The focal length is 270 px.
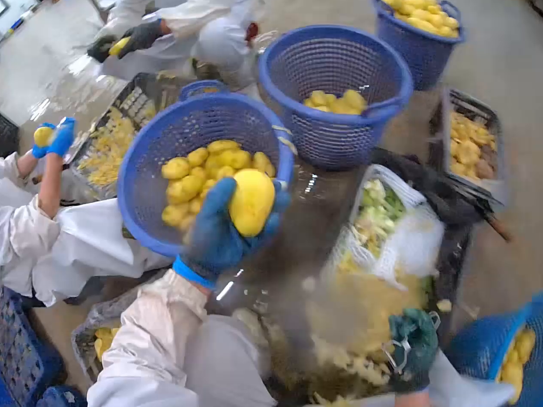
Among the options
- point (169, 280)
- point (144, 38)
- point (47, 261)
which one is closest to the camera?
point (169, 280)

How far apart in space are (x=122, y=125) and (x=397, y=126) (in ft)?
3.324

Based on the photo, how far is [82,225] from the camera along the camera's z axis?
19.59 inches

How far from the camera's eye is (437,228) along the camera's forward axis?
0.565 metres

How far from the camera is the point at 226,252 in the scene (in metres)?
0.353

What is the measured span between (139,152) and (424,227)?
785 millimetres

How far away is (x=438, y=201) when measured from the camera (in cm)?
57.0

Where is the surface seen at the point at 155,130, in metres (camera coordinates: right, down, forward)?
(-0.334, -0.217, 0.697)

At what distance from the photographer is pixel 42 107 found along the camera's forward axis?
5.519 metres

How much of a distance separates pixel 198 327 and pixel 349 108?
3.078 ft

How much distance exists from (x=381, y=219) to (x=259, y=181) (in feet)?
1.308

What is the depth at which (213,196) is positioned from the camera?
335 mm

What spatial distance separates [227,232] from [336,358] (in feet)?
1.130

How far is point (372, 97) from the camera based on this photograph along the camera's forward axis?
2.990ft

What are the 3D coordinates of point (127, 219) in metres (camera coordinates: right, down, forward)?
(-0.369, 0.041, 0.607)

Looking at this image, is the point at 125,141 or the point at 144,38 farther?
the point at 125,141

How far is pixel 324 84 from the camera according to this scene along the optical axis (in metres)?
0.937

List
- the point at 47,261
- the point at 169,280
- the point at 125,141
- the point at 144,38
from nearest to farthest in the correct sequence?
the point at 169,280 → the point at 47,261 → the point at 144,38 → the point at 125,141

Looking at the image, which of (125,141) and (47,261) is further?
(125,141)

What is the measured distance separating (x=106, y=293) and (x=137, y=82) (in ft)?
3.040

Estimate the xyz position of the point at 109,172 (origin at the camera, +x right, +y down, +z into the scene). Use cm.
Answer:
(-57.2, -11.5, 80.9)

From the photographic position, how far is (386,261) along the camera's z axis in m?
0.572

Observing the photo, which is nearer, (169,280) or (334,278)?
(169,280)
